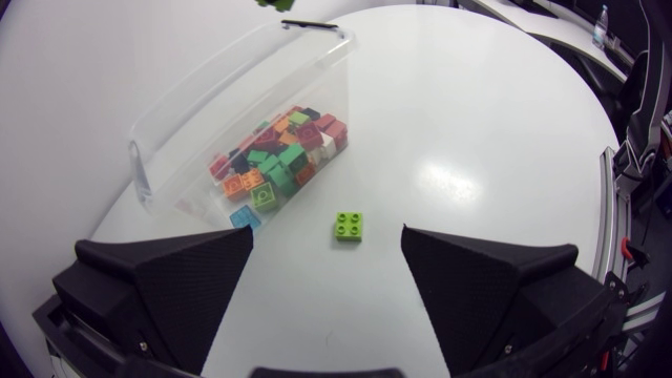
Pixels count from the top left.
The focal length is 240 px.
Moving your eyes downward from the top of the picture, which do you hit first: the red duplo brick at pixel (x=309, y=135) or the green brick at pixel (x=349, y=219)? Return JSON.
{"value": "the red duplo brick"}

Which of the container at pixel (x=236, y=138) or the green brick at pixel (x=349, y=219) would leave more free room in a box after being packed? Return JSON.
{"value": "the green brick"}

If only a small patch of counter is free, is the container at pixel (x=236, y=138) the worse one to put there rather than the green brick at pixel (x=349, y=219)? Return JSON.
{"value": "yes"}

